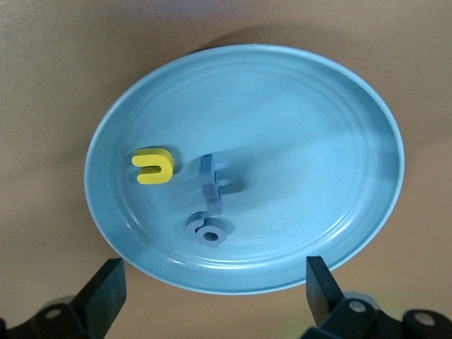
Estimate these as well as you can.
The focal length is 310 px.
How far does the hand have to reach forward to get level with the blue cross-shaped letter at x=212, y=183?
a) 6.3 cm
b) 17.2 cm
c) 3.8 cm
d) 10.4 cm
c
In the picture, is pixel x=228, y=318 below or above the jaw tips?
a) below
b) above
a
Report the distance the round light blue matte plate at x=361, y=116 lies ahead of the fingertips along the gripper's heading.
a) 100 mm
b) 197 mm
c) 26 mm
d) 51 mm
c
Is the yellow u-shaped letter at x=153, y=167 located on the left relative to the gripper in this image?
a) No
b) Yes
b
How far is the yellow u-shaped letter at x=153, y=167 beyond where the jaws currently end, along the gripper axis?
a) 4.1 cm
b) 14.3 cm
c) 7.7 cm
a
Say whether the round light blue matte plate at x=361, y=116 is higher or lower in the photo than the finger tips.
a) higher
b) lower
a
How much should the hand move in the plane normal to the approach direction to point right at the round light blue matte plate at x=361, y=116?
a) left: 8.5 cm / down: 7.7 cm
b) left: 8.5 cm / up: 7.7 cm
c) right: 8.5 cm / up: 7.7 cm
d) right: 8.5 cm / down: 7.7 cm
c
